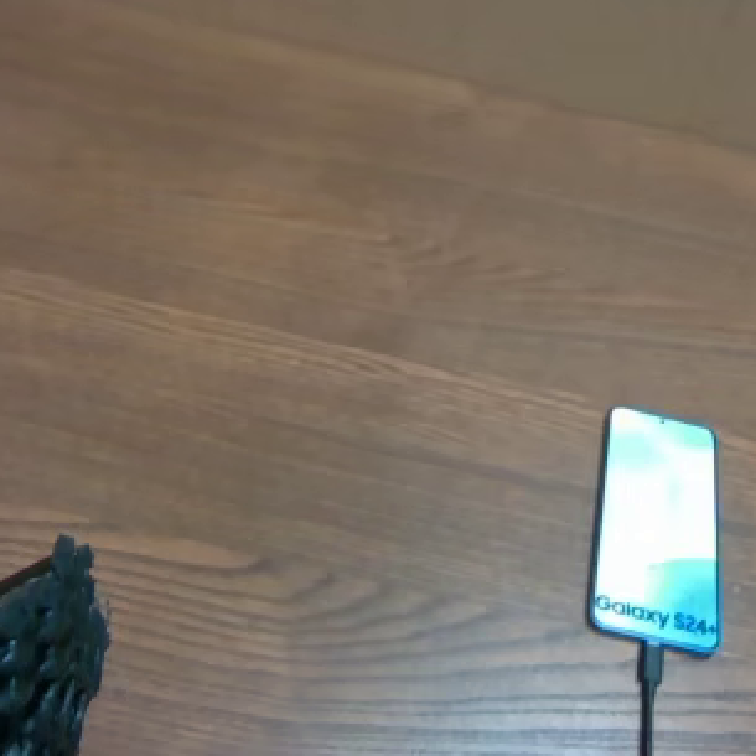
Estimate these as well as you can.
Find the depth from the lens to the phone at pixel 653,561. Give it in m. approx. 0.476 m
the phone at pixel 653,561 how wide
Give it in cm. approx. 7.7 cm
